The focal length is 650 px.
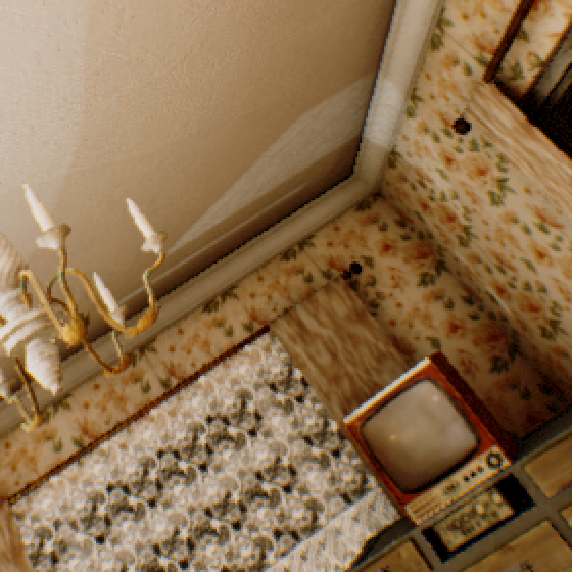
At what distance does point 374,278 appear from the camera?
5794 millimetres

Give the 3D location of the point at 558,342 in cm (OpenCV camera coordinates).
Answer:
(181, 31, 501)

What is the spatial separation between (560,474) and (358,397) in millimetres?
1724

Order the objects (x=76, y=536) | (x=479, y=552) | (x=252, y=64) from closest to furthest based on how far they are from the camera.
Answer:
(x=252, y=64)
(x=479, y=552)
(x=76, y=536)

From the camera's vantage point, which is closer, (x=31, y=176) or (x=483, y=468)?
(x=31, y=176)

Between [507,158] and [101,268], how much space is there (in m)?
2.60

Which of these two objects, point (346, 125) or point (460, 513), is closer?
point (460, 513)

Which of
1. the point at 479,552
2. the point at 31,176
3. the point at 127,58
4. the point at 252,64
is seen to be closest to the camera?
the point at 127,58

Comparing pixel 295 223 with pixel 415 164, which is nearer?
pixel 415 164

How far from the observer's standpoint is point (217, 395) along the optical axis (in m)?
5.54

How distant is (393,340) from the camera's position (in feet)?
18.6

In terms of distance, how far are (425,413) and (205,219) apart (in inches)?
73.9

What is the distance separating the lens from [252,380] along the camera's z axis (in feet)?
18.3

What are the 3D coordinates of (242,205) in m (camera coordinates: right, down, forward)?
(-0.34, -0.63, 4.95)

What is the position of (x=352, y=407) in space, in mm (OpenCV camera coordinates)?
(453, 851, 5409)

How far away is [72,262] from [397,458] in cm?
224

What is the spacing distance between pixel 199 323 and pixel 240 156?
6.20 ft

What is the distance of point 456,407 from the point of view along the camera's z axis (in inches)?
164

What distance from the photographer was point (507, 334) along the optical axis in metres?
5.62

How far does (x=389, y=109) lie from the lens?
473 centimetres

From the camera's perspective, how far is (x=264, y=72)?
3462mm

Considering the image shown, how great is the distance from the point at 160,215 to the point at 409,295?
243cm

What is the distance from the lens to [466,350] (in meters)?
5.67
